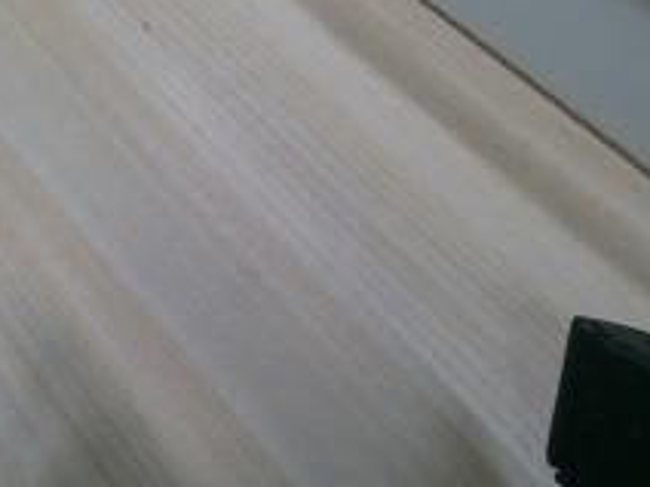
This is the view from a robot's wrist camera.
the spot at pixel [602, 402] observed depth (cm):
8.8
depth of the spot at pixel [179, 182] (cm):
13.1
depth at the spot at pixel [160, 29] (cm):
14.6
